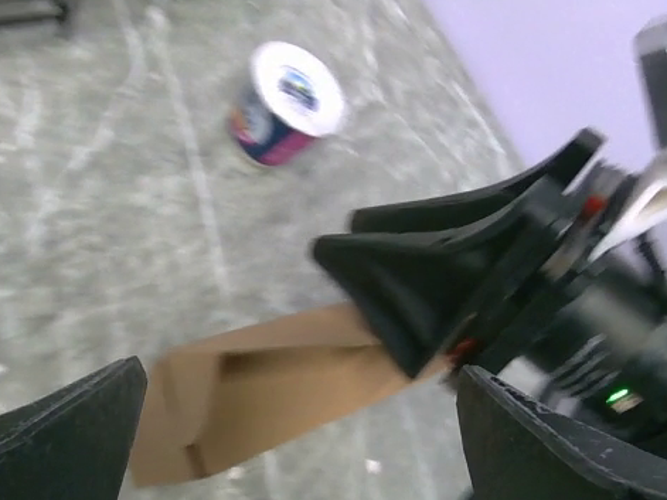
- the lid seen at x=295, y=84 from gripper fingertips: 0.28 metres
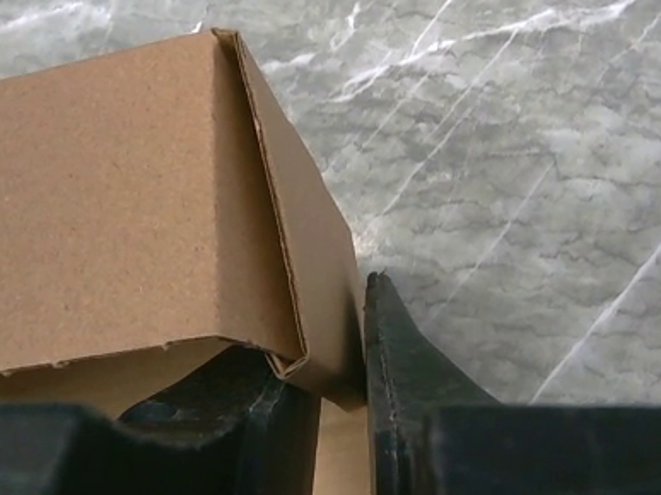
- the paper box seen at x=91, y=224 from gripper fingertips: 0.07 metres
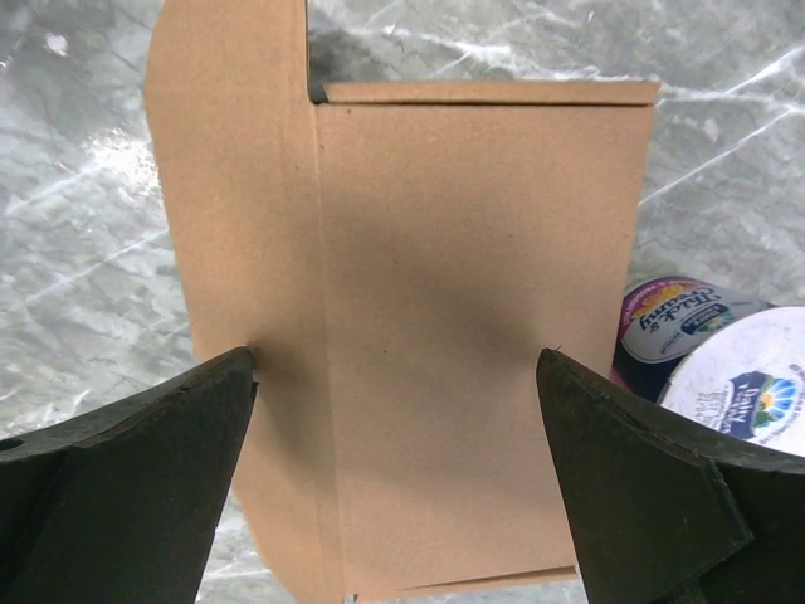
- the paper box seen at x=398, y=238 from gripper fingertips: 0.04 metres
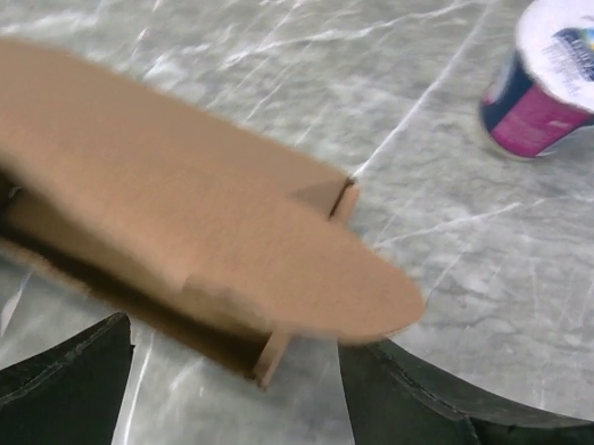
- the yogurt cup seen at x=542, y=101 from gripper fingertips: 0.19 metres
